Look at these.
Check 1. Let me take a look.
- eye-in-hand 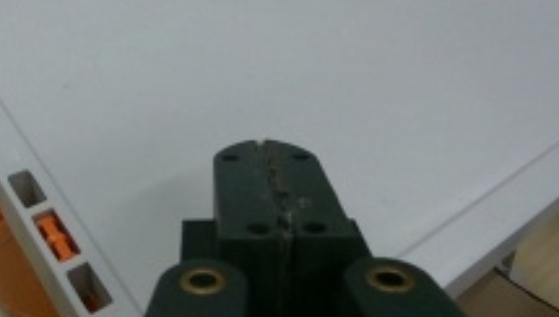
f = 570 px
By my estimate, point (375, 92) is 5.9in from the camera.
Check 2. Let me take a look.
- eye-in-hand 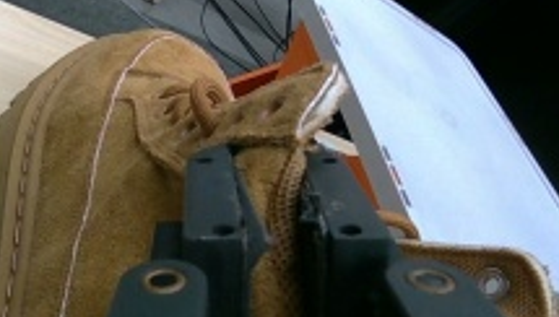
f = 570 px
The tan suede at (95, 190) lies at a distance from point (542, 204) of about 14.2in.
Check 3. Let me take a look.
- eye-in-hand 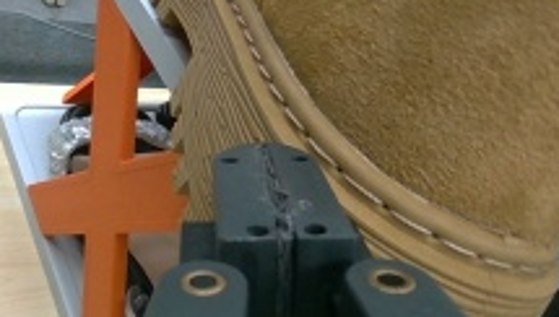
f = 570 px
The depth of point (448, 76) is 5.5in.
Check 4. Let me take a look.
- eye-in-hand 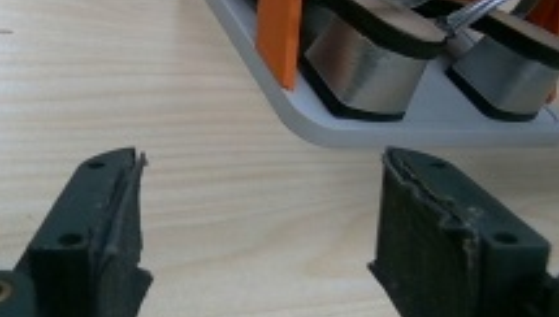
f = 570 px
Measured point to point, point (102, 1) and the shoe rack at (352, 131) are 6.2in apart.
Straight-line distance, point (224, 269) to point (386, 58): 5.4in.
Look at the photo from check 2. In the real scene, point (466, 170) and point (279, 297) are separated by 11.6in, point to point.
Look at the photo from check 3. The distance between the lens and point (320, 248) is 3.2in.
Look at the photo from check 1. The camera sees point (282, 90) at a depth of 5.6in.
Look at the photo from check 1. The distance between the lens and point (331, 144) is 4.7in.
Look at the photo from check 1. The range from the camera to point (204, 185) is 4.0in.
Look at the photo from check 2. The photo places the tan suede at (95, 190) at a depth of 6.1in.
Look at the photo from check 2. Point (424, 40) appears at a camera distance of 18.8in.
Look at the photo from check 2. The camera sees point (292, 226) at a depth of 3.9in.
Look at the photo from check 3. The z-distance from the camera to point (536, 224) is 5.7in.
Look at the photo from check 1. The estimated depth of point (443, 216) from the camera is 4.1in.
